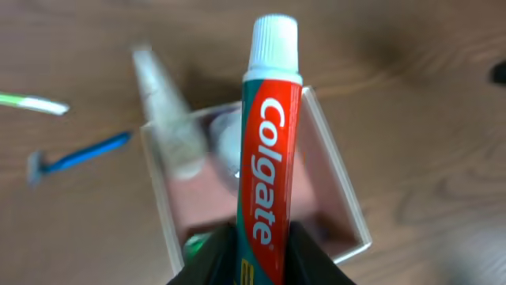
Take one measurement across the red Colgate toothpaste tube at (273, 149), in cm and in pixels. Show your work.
True size ≈ 1.6 cm
Edge pixels: (242, 148), (294, 151)
Size in the image = √((294 - 242)² + (151 - 148)²) = 52 px
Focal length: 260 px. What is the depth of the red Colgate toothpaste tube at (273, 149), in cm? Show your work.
Depth = focal length · true size / size in the image = 260 · 1.6 / 52 = 8.0 cm
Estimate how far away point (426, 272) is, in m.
0.37
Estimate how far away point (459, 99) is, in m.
0.48
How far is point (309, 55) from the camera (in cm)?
43.7
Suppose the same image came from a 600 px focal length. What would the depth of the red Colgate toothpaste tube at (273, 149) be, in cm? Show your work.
Depth = focal length · true size / size in the image = 600 · 1.6 / 52 = 18.5 cm
